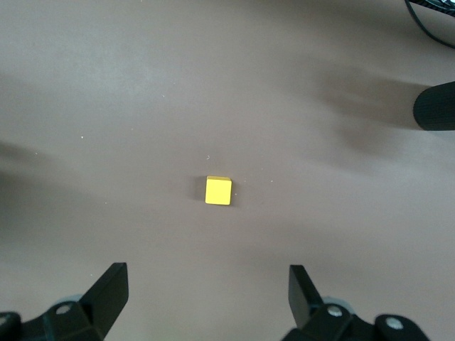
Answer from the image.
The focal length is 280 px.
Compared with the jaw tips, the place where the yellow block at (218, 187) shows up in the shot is higher.
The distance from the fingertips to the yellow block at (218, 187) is 15.2 in.
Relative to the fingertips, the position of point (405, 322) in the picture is lower.
